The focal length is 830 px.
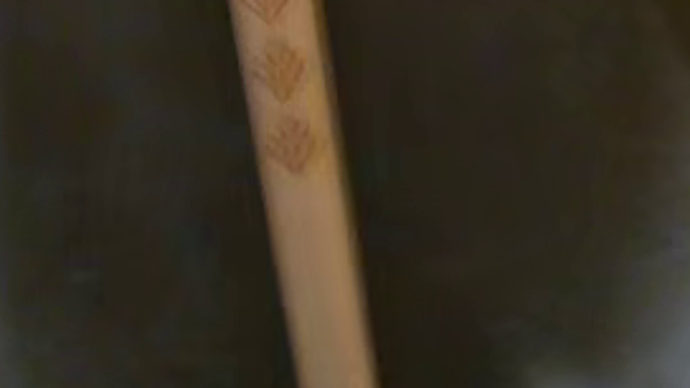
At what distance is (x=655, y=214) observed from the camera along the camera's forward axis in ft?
0.267

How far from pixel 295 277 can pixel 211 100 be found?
1.9 centimetres

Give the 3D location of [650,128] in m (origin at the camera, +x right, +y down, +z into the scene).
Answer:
(0.030, -0.006, 0.080)

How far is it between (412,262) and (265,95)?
0.022 metres

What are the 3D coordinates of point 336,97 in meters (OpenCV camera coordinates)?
(-0.001, -0.009, 0.082)

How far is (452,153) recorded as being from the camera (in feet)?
0.270

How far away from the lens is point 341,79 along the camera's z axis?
0.082m

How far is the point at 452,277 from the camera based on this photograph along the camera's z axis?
0.277 feet

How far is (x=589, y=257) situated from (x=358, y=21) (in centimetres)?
3.3

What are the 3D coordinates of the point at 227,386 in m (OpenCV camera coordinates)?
(-0.013, 0.021, 0.088)

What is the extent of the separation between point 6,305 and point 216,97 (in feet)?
0.104

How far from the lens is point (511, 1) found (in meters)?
0.080

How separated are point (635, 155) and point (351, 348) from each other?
1.35 inches

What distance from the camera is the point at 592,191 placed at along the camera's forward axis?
0.082m

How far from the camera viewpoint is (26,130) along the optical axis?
0.085 metres

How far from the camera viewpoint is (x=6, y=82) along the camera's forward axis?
8.4cm

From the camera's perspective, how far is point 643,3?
0.079 metres

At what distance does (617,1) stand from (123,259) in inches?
2.18
